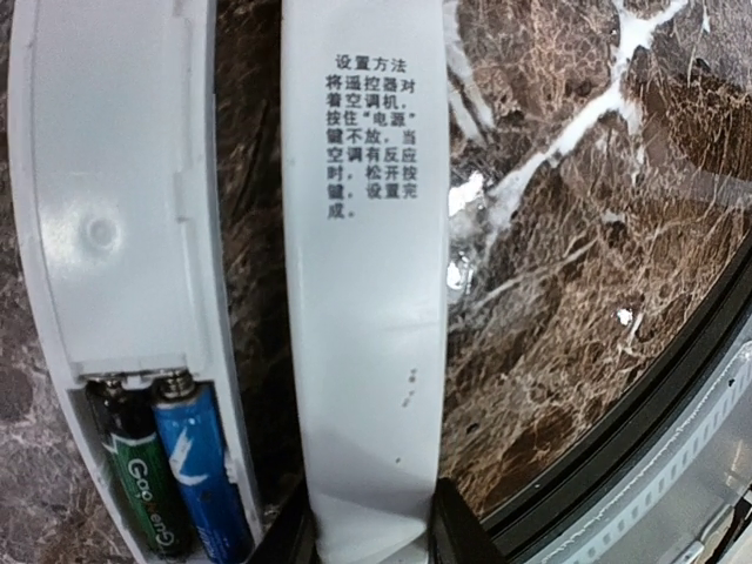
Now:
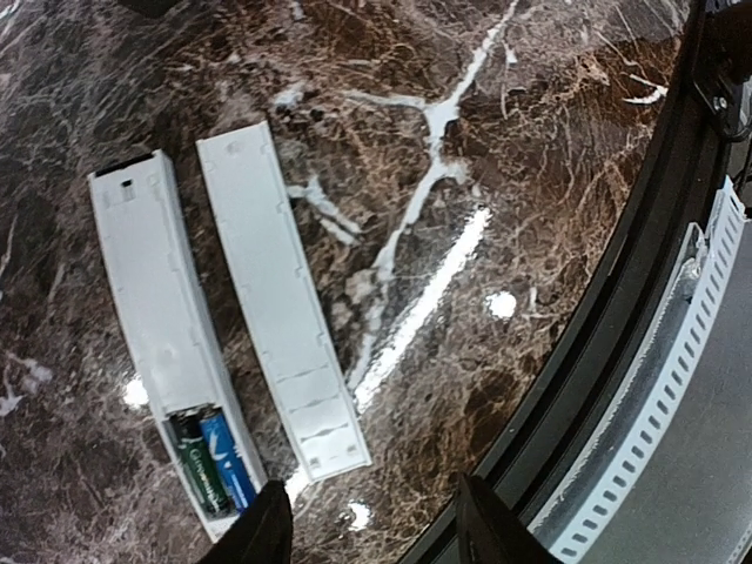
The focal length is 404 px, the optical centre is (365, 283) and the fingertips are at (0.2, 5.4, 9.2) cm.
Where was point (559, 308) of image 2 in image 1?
[649, 349]
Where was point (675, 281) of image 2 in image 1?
[732, 358]
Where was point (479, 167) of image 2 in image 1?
[652, 126]
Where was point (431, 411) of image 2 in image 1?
[466, 447]
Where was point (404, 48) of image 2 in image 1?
out of view
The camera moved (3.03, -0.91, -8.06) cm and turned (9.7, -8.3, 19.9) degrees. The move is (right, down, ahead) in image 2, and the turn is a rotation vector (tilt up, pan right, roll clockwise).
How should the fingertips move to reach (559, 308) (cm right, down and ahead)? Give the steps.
Same point in image 1: (649, 349)
Lens distortion: too large to triangulate
Depth ~ 18.4 cm
Right of the camera ~ 9.6 cm
Down from the camera ~ 1.2 cm
Offset = (right, down, depth) - fingertips = (9.6, 1.2, 18.4) - (0.2, 5.4, 9.2) = (9.4, -4.2, 9.2) cm
If I closed now, would that point be between the fingertips? no
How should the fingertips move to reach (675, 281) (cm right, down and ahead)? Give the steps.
Same point in image 1: (732, 358)
Lens distortion: too large to triangulate
Depth ~ 19.8 cm
Right of the camera ~ 19.0 cm
Down from the camera ~ -0.1 cm
Offset = (right, down, depth) - fingertips = (19.0, -0.1, 19.8) - (0.2, 5.4, 9.2) = (18.8, -5.5, 10.6) cm
If I closed now, would that point be between the fingertips? no
